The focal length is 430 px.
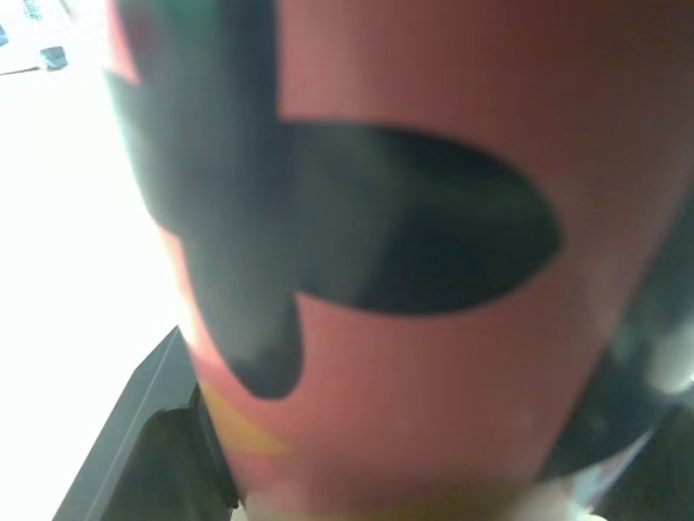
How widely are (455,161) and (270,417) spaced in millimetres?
44

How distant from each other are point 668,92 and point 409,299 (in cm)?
3.0

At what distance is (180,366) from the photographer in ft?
0.220

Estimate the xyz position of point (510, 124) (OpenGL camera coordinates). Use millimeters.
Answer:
(14, 11, -37)

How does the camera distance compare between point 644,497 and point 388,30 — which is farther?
point 644,497

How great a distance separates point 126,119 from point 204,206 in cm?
1.3

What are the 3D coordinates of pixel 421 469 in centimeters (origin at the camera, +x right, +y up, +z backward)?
(1.1, -3.1, -6.2)

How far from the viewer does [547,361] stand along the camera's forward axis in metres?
0.051

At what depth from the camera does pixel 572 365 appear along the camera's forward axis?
0.051 metres

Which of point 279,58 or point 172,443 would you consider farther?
point 172,443

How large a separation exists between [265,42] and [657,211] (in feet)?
0.134

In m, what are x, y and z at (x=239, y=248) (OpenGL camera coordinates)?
(-0.012, 0.001, -0.048)

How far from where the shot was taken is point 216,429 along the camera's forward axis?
2.56 inches

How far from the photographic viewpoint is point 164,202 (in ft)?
0.165

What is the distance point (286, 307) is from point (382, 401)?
0.058ft

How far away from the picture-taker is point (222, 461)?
2.67 inches

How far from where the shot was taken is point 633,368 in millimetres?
53

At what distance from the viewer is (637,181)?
4.0 cm

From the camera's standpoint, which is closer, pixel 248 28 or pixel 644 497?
pixel 248 28

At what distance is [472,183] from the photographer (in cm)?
4.0
